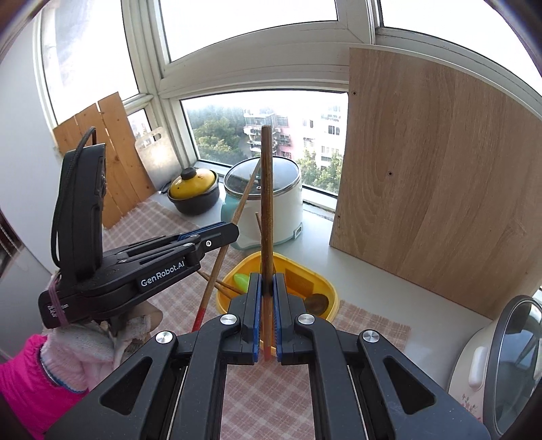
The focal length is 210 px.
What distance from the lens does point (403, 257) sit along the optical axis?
34.8 cm

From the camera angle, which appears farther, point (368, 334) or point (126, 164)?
point (126, 164)

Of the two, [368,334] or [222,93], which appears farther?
[222,93]

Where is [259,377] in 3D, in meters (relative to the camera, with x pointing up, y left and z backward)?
(-0.253, 0.013, -0.280)

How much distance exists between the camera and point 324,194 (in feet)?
1.853

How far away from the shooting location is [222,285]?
0.261 meters

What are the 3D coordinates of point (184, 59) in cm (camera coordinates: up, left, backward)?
(50.3, 25.1, -44.4)

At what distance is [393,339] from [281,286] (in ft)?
1.091

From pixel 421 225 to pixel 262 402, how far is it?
1.322ft

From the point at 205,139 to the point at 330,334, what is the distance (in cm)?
81.3

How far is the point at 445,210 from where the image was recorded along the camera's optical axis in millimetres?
252

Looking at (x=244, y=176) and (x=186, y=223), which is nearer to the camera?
(x=244, y=176)

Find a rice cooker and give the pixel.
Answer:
(501,365)

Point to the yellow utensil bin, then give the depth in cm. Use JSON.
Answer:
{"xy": [330, 294], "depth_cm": 25.0}

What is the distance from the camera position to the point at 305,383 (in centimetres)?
26.3

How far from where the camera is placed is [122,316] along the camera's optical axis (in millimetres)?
113

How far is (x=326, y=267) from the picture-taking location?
42.6 centimetres

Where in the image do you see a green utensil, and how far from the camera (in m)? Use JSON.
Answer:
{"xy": [241, 280], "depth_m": 0.283}

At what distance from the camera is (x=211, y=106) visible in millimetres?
600

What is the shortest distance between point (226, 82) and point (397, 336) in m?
0.670
